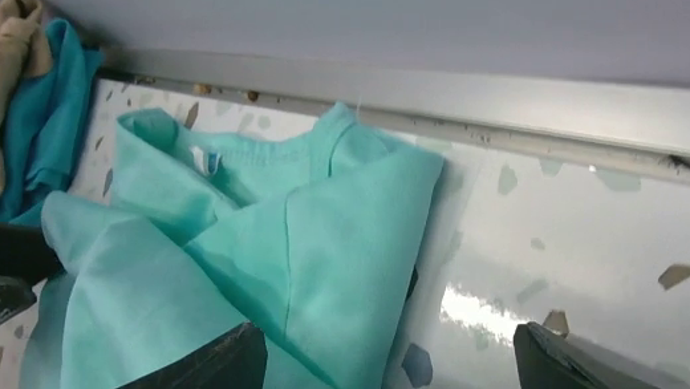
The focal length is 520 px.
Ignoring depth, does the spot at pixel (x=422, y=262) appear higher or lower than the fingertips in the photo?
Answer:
higher
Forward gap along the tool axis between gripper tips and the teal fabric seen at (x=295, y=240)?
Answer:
1.9 inches
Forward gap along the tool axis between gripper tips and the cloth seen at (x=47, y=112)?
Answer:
10.9 inches
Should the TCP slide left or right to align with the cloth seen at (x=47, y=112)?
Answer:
left
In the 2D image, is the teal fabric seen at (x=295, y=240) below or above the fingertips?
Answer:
above
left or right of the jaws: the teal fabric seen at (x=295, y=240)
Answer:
left
